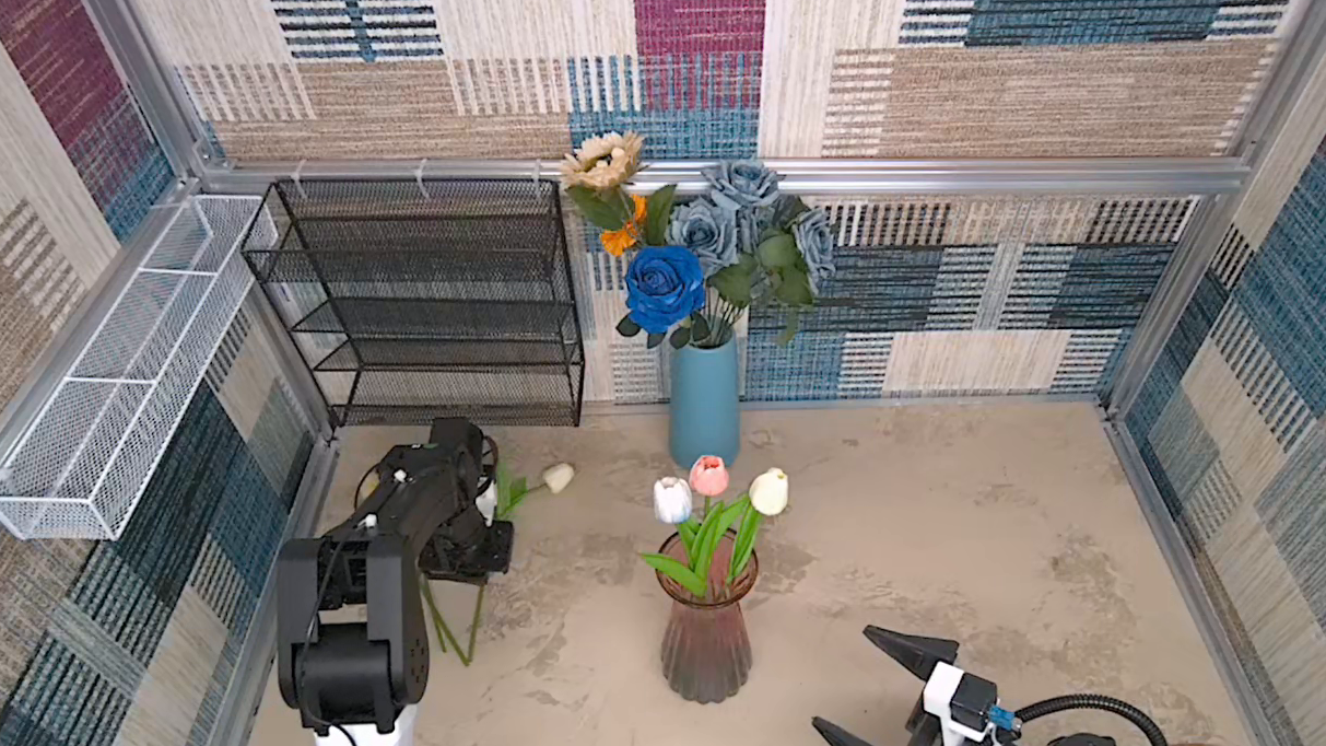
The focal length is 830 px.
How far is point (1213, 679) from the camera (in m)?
0.96
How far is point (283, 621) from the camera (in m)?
0.59
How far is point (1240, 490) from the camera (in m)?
1.02
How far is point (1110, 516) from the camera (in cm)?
112.3
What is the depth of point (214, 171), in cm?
93.4
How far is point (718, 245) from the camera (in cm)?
90.7
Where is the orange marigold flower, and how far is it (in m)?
(617, 242), 0.960 m
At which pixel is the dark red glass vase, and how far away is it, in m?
(706, 660), 0.870 m
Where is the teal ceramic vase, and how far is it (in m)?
(705, 396), 1.068 m
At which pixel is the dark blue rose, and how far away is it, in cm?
(667, 284), 71.7 cm
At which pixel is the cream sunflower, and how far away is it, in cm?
(601, 163), 86.9 cm
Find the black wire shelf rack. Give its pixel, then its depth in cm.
(409, 303), 112.8 cm
